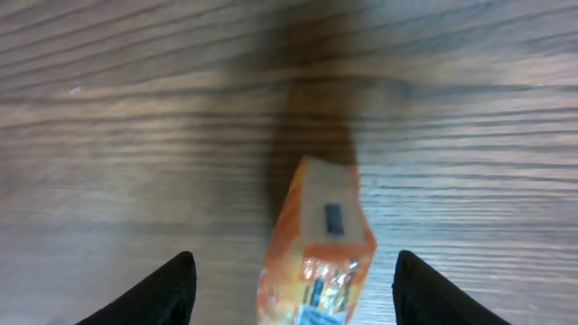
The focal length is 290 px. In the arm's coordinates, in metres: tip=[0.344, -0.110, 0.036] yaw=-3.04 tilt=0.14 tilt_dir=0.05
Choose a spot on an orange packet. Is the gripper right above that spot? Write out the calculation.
Orange packet: at (321, 245)
Where the gripper would land: (286, 267)
Gap right in the picture: about 0.010 m
Gap up in the picture: about 0.010 m
Picture right, in the arm's axes = (cos(yaw), sin(yaw)) = (cos(-3.04), sin(-3.04)) = (-0.995, -0.101)
Picture up, in the arm's axes = (-sin(yaw), cos(yaw)) = (0.101, -0.995)
Move = gap right * picture right + gap up * picture up = 0.010 * (-0.995, -0.101) + 0.010 * (0.101, -0.995) = (-0.009, -0.011) m
New position = tip + move = (0.344, -0.110) + (-0.009, -0.011) = (0.335, -0.121) m
Length of the move = sqrt((-0.009)^2 + (-0.011)^2) = 0.014 m
Lined up (within 0.02 m)? 0.014 < 0.02, so yes
